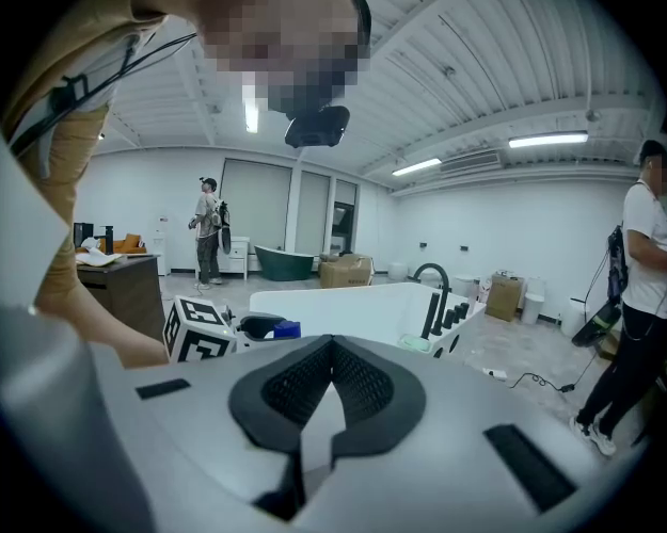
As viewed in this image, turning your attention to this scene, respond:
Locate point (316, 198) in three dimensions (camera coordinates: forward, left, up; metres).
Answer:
(3.827, 0.436, 1.712)

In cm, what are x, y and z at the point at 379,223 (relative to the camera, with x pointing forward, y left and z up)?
(452.6, -136.1, 127.8)

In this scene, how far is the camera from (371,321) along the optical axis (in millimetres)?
1304

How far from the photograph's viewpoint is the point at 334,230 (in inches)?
168.62

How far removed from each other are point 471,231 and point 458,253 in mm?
566

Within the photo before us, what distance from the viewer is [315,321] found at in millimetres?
1079

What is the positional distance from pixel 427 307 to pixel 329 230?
3.196m

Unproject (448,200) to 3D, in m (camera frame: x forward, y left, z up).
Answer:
(3.202, -2.808, 1.575)

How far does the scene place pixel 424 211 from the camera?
12.690ft

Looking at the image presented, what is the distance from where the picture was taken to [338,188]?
4.023 m

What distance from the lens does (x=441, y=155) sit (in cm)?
244.1

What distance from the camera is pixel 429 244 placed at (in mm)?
3802

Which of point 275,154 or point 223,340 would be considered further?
point 275,154

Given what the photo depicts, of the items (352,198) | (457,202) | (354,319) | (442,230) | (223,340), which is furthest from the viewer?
(352,198)

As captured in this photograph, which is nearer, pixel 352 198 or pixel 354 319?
pixel 354 319

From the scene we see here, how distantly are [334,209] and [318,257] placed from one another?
4.493 feet

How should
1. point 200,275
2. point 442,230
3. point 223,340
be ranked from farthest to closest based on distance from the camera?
point 442,230 → point 200,275 → point 223,340

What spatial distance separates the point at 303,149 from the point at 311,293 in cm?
309.9

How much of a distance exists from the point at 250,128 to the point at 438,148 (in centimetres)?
331.5

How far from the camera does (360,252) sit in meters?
4.453

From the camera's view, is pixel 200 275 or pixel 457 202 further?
pixel 457 202

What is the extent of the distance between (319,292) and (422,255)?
3.890 metres

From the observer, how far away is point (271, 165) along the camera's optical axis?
320.3 centimetres
